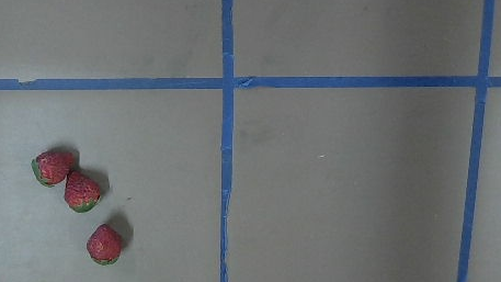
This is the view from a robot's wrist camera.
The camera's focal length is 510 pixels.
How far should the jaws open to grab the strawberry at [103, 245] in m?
About 0.032m.
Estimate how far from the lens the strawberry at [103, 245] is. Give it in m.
About 0.460m.
